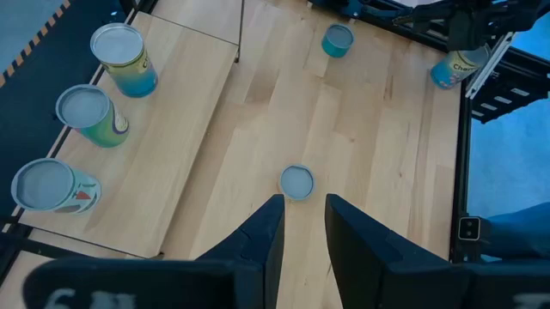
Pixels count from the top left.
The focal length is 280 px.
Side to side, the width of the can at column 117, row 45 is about 0.06 m.
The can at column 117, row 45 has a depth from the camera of 0.39 m.
